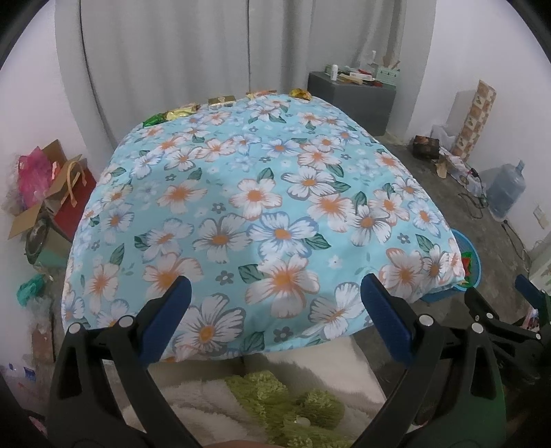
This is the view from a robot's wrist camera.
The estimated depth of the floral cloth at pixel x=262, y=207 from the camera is 25.8 cm.
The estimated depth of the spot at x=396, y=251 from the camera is 21.9 cm.
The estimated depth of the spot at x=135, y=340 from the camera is 5.6 cm.
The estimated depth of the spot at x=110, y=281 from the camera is 18.3 cm.
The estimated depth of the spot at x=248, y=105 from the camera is 45.4 cm.
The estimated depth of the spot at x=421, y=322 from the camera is 6.0 cm.
